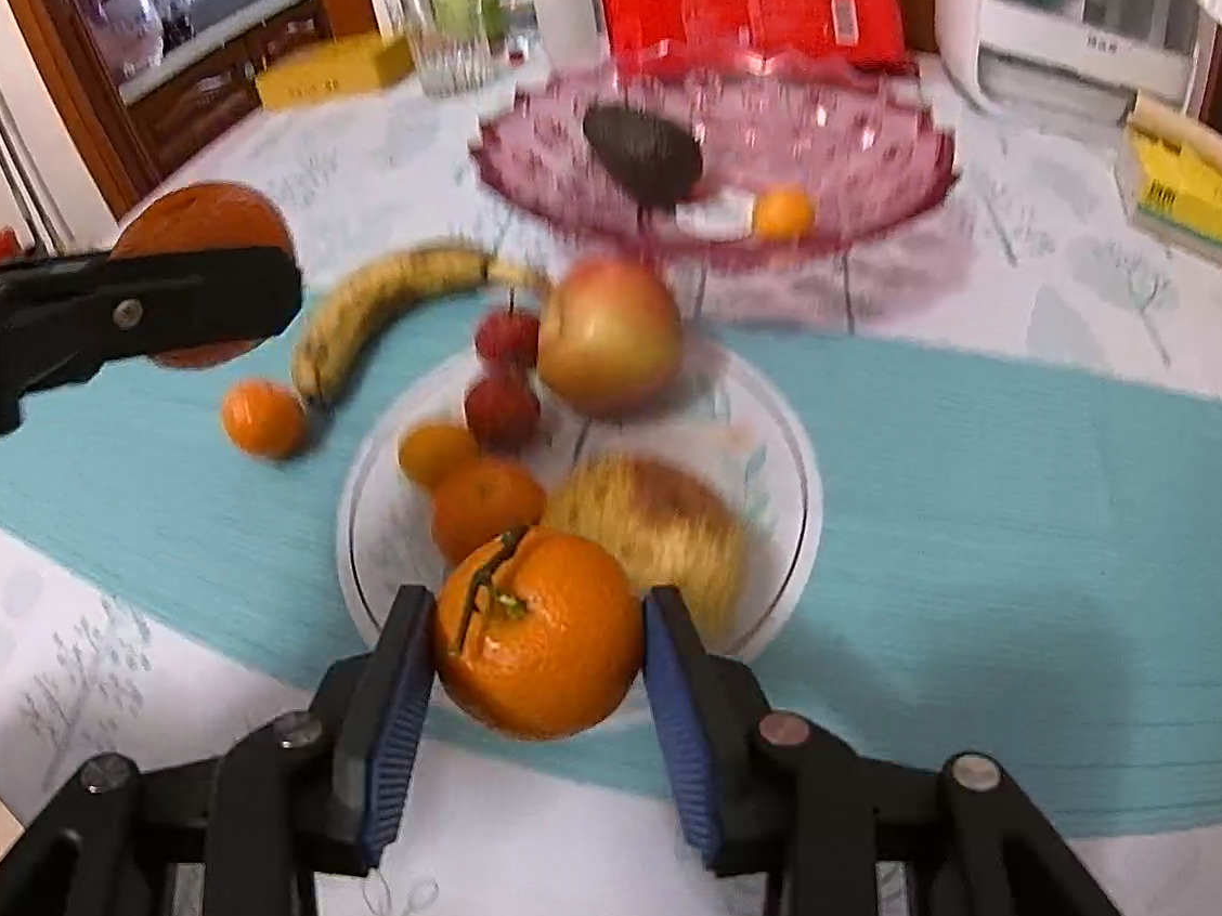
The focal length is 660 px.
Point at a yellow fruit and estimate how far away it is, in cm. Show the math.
Location: (429, 449)
Endpoints: (403, 474), (466, 427)
Size in pixels = √((466 - 403)² + (474 - 427)²) = 79 px
Actual size ≈ 3.2 cm
Distance from the camera = focal length × actual size / size in pixels = 660 × 3.2 / 79 = 26.7 cm
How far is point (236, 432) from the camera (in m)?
0.289
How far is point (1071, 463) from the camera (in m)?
0.227
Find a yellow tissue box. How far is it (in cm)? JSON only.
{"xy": [346, 63], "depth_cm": 63.8}
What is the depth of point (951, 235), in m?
0.340
